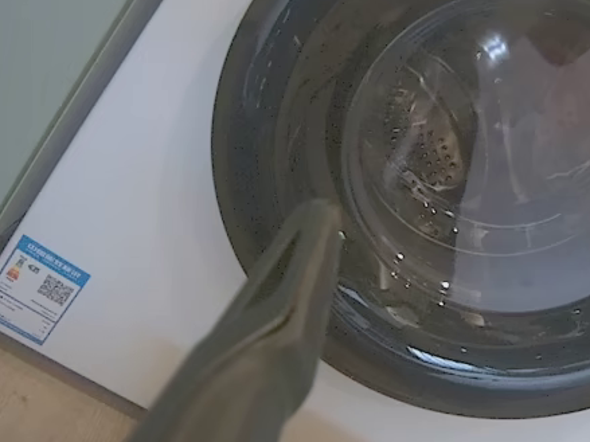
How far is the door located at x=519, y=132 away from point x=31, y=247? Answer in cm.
45.3cm

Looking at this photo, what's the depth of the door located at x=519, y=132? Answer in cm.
53.8cm

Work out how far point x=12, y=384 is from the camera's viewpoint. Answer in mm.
756mm

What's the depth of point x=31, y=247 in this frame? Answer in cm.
69.3cm

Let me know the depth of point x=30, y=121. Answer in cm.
62.1cm

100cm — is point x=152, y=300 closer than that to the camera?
Yep

